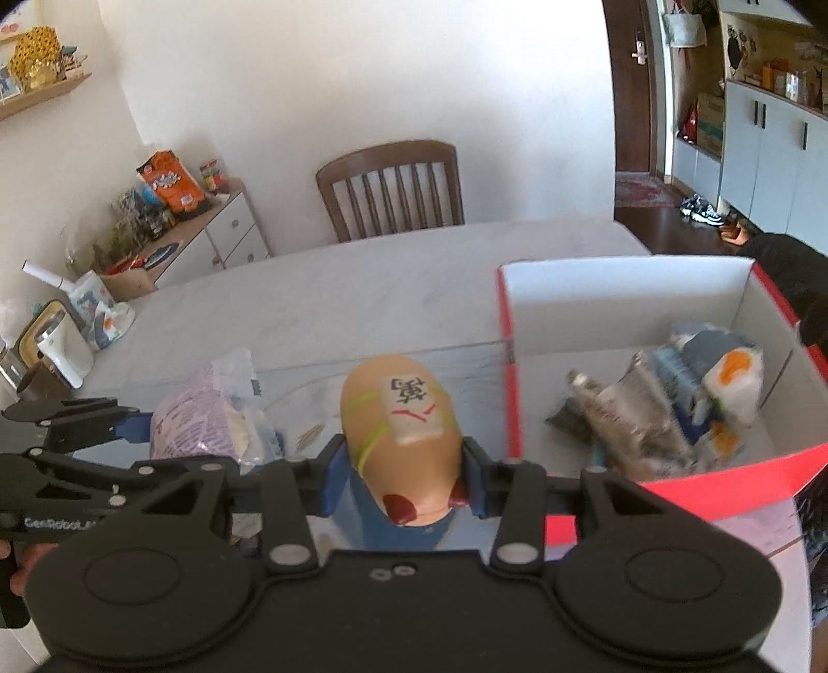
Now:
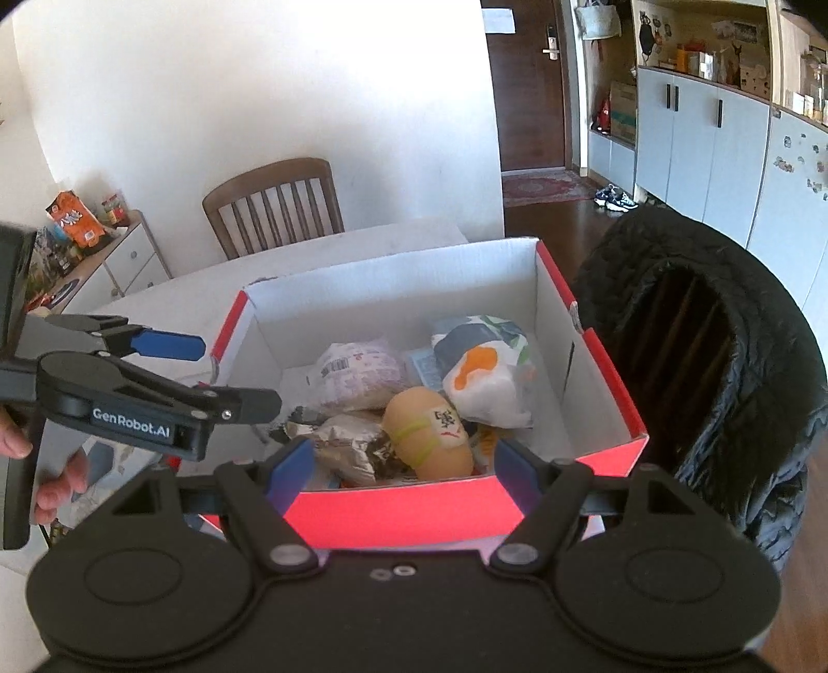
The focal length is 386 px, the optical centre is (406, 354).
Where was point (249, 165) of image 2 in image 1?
[367, 142]
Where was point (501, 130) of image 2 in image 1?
hidden
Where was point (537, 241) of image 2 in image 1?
[752, 262]
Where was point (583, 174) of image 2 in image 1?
[667, 181]
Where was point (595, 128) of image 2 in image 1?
[682, 137]
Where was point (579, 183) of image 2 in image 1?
[664, 190]
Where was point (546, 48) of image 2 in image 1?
[635, 52]
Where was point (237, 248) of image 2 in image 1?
[349, 227]
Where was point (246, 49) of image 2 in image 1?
[369, 24]
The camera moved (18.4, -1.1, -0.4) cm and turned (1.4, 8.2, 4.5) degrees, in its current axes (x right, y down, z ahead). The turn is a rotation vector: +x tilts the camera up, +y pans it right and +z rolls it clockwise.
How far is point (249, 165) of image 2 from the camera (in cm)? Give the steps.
Same point in image 1: (367, 142)
Lens distortion: too large to triangulate
Depth ≈ 108.4 cm
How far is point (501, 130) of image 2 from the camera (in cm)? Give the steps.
Same point in image 1: hidden, so can't triangulate
Depth ≈ 248.1 cm
